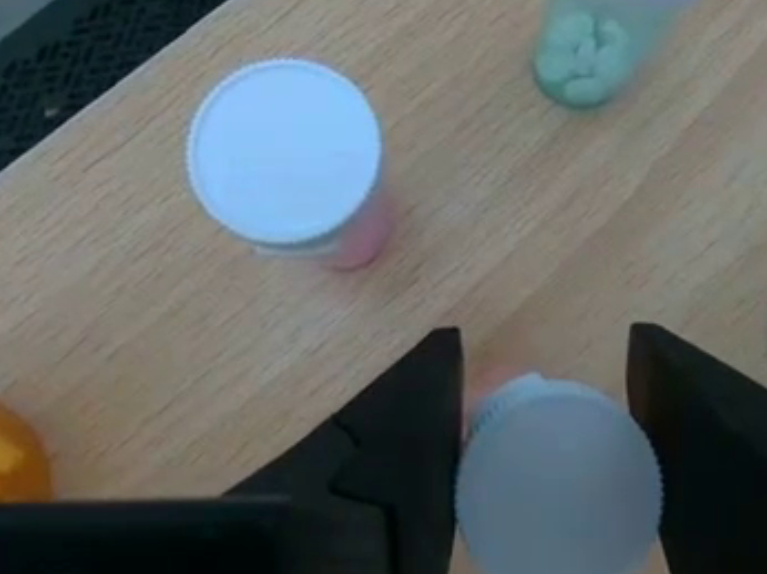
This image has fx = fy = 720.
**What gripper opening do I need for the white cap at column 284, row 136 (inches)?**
1.0

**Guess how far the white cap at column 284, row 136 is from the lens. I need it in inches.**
3.8

